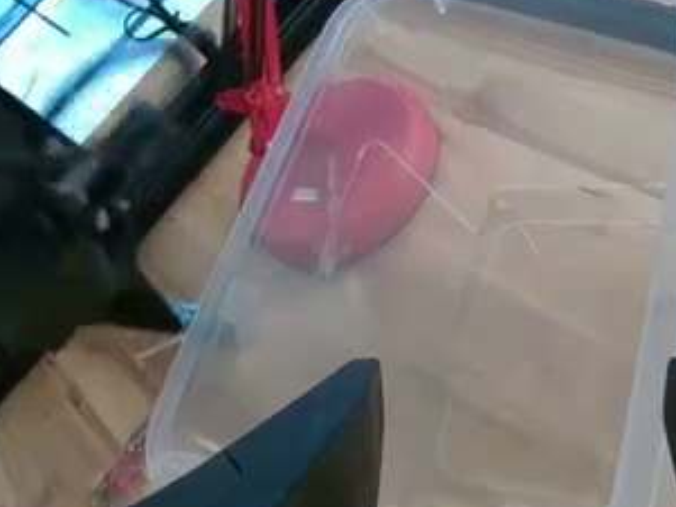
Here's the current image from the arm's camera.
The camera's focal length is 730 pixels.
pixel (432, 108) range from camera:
51.8 centimeters
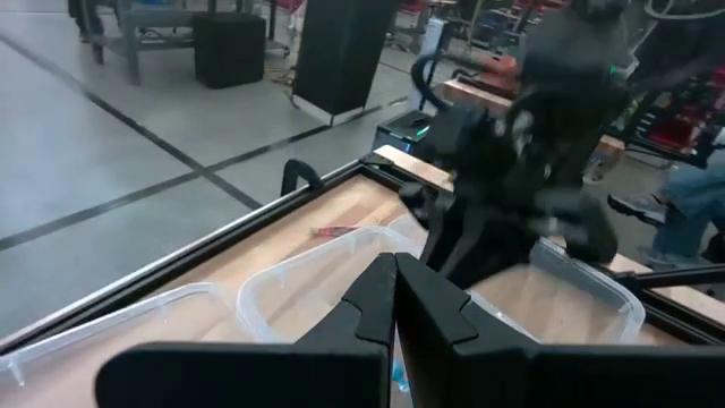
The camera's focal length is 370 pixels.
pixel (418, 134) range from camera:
189.8 centimeters
